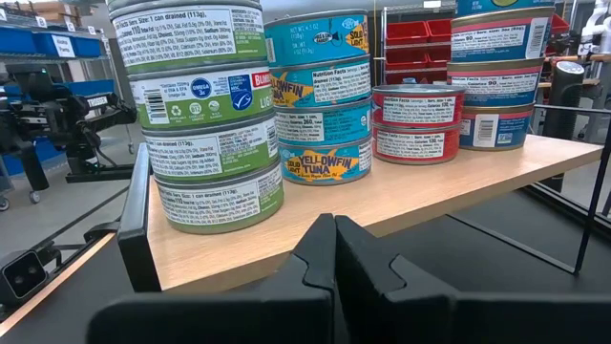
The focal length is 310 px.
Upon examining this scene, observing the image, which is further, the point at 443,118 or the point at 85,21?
the point at 85,21

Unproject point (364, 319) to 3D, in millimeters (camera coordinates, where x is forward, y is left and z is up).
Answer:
(70, -13, -33)

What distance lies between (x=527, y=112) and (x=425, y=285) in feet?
1.02

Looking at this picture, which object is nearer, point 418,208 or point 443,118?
point 418,208

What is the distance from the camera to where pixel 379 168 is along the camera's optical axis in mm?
280

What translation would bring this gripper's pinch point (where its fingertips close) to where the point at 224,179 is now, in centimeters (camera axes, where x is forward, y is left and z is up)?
(7.5, 6.0, 1.5)

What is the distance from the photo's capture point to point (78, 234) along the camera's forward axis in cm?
237.1

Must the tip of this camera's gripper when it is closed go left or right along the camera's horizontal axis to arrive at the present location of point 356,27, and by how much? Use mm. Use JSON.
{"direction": "right", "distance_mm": 24}

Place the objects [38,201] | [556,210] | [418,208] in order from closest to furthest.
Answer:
1. [418,208]
2. [556,210]
3. [38,201]

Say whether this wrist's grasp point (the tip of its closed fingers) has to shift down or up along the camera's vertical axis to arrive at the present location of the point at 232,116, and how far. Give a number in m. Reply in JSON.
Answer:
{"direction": "up", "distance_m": 0.051}

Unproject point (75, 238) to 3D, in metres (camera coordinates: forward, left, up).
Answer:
(2.326, 1.763, -0.496)

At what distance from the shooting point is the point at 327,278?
63 millimetres

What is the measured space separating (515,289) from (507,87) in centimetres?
21.0

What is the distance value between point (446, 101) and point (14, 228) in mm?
3370

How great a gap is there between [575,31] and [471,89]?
13.335 ft

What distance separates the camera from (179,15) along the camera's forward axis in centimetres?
15.3

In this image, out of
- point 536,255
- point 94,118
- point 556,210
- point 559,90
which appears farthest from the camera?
point 559,90

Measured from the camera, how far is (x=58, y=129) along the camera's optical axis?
717 mm

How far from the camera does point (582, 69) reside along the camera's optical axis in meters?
1.60

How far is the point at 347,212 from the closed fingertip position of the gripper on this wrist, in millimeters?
97

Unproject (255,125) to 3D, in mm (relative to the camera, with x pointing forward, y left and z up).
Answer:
(186, 31, 29)

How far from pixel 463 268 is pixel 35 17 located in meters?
5.19

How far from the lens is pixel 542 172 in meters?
0.26

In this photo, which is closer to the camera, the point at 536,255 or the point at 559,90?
the point at 536,255

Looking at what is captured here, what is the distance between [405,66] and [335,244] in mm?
4922

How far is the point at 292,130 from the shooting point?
24.0cm

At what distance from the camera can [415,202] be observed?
0.692 feet
